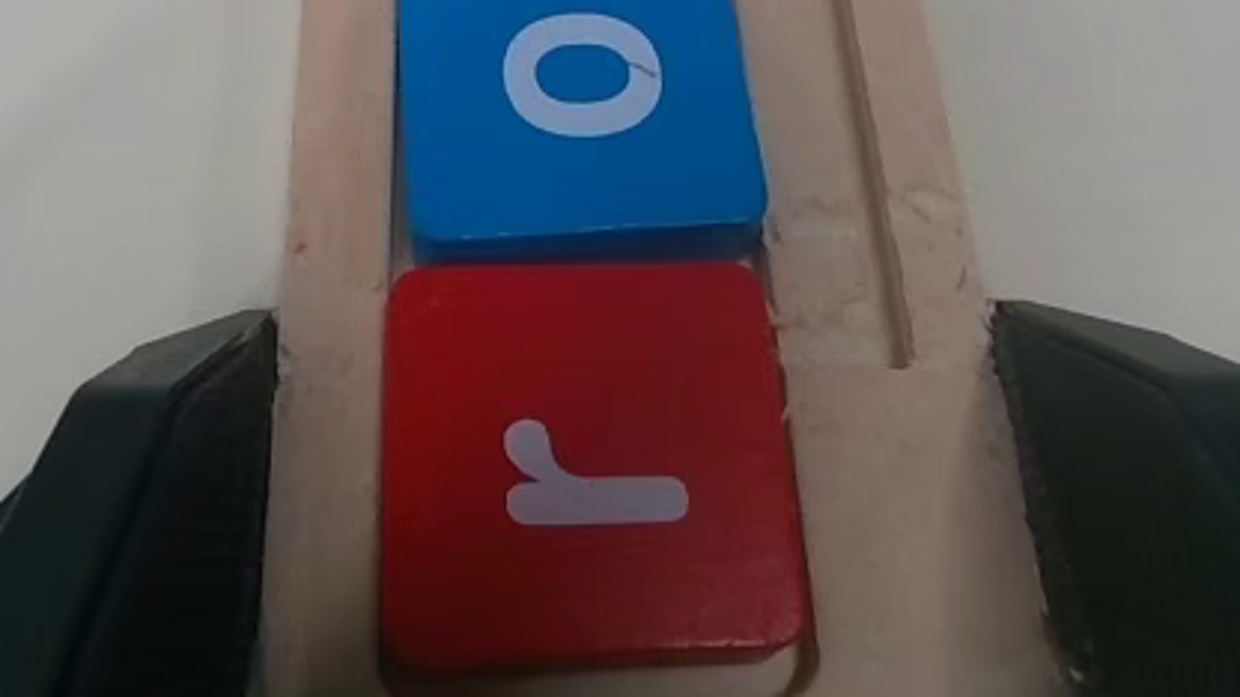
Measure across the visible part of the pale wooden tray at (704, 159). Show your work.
Real size ≈ 5.8 cm
Edge pixels: (293, 159), (952, 159)
Size in the image = 952 - 293 = 659 px
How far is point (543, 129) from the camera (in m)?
0.104
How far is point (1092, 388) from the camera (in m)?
0.084
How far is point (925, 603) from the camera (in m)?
0.089
